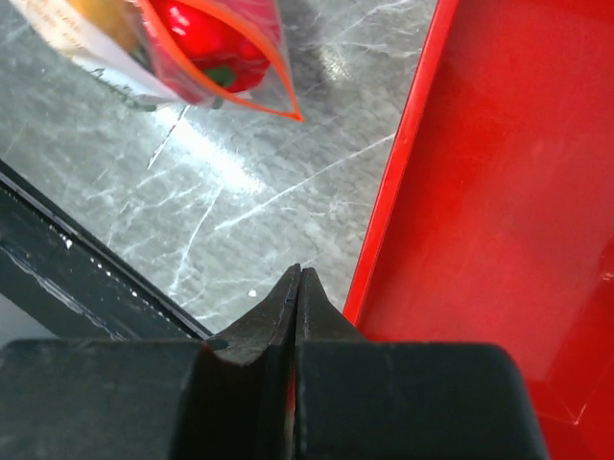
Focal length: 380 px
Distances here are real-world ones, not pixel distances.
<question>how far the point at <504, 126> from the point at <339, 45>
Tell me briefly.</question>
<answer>6.7 inches</answer>
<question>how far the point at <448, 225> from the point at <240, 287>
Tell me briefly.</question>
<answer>9.0 inches</answer>
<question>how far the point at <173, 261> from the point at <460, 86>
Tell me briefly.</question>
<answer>13.6 inches</answer>
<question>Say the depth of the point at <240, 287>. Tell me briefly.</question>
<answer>About 16.5 inches from the camera.</answer>
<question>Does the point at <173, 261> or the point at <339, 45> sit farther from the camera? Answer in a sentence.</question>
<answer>The point at <173, 261> sits farther back.</answer>
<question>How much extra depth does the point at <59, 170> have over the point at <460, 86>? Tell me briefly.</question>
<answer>Close to 3.2 inches.</answer>
